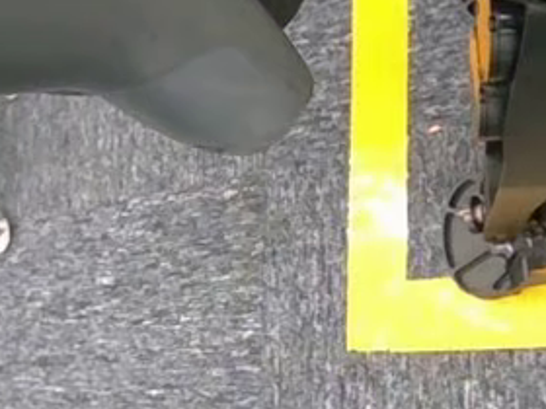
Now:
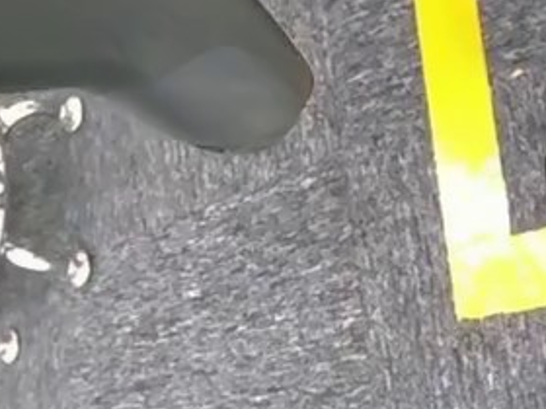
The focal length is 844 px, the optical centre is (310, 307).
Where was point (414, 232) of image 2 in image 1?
[320, 260]
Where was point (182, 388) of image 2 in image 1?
[83, 370]
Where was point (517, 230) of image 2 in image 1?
[412, 276]
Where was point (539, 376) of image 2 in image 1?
out of view
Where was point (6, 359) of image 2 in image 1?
out of view
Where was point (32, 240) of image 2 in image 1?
out of view
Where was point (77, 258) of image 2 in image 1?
out of view
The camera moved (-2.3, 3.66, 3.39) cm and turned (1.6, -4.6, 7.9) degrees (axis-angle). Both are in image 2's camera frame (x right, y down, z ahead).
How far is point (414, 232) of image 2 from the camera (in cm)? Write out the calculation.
Match in image 1: (320, 260)
Lens distortion: small
Corrected for the turn = (320, 260) rotated by (-1.6, 4.6, -7.9) degrees = (383, 278)
Disparity in y = 278 - 232 = 46 px
Pixels from centre = 278 - 307 = -29 px
Depth = (focal length * move down - pixels from centre * move ahead) / disparity = (844 * 3.66 - (-29) * 3.39) / 46 = (3089.04 - (-98.31)) / 46 = 3187.35 / 46 = 69.3 cm
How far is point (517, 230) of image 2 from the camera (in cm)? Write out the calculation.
Match in image 1: (412, 276)
Lens distortion: small
Corrected for the turn = (412, 276) rotated by (-1.6, 4.6, -7.9) degrees = (478, 281)
Disparity in y = 281 - 230 = 51 px
Pixels from centre = 281 - 307 = -26 px
Depth = (focal length * move down - pixels from centre * move ahead) / disparity = (844 * 3.66 - (-26) * 3.39) / 51 = (3089.04 - (-88.14)) / 51 = 3177.18 / 51 = 62.3 cm
